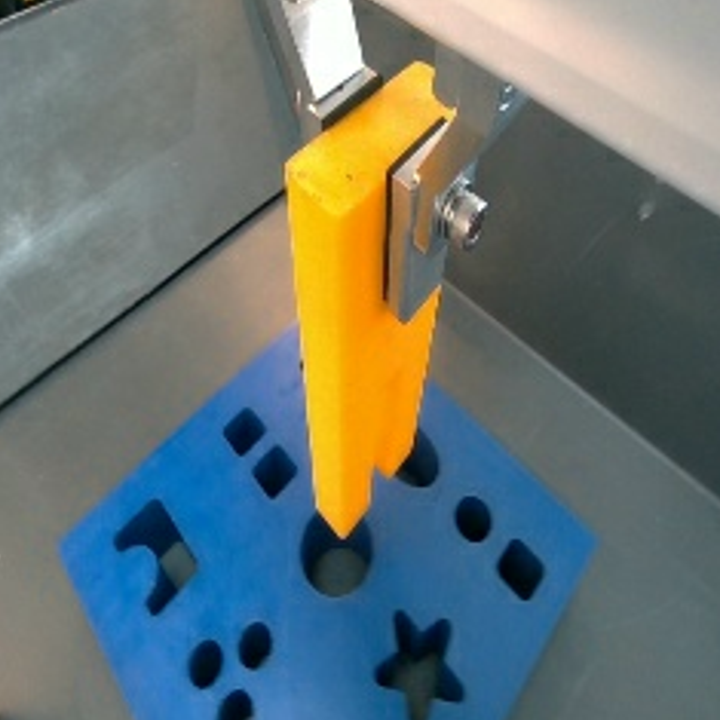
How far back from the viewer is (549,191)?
0.364m

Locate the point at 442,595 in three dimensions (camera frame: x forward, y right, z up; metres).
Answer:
(0.265, 0.046, -0.098)

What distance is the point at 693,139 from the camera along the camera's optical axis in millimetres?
60

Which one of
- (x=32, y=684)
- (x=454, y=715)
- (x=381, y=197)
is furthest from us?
(x=32, y=684)

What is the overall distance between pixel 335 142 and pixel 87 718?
0.983 ft

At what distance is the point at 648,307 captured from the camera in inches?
13.38

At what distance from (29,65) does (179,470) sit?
0.316m

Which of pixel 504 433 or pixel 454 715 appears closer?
pixel 454 715

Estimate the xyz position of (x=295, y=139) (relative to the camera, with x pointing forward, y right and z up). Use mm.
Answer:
(526, -71, 183)

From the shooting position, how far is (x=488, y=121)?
3.82 inches

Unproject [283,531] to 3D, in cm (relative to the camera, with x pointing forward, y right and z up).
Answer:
(28.4, -4.6, -7.7)

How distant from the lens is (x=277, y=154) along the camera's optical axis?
0.514 metres

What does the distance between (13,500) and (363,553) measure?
261 millimetres

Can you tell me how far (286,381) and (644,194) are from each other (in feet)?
0.859

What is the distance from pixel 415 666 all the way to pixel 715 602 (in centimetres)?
19.9

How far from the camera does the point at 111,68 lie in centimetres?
43.8

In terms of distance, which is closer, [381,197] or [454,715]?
[381,197]

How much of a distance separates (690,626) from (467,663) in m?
0.163

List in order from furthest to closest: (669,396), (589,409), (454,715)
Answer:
(589,409)
(669,396)
(454,715)

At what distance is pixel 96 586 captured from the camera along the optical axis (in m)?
0.268

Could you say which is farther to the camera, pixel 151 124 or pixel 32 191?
pixel 151 124

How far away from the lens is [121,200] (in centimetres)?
43.6

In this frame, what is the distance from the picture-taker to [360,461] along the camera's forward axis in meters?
0.201
